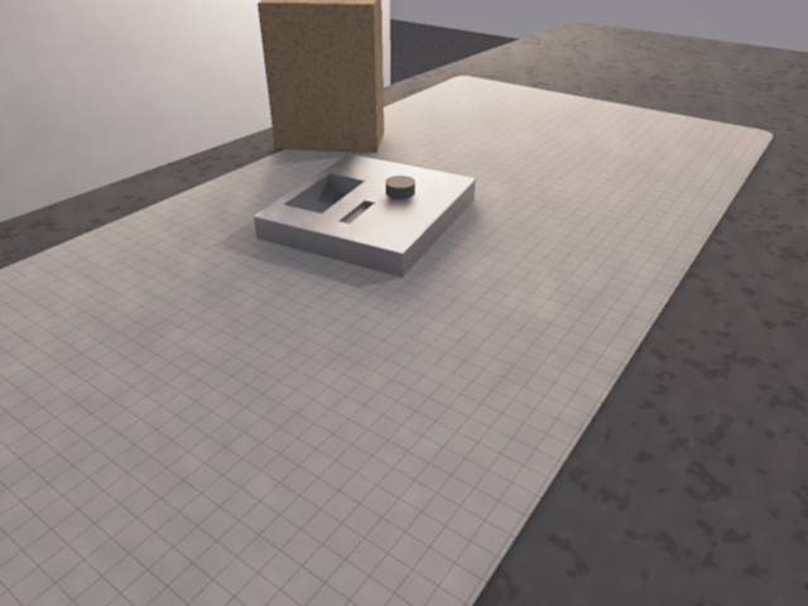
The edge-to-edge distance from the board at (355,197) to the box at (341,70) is 4 cm.
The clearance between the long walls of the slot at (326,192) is 3 cm.
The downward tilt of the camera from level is 35 degrees.
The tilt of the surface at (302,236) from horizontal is 90 degrees.
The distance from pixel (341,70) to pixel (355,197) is 12 cm.
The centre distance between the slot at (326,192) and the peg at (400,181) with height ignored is 4 cm.
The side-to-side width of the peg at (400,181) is 2 cm.
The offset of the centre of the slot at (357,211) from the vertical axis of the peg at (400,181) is 3 cm.
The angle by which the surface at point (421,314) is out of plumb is 90 degrees.
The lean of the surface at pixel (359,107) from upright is 0 degrees.
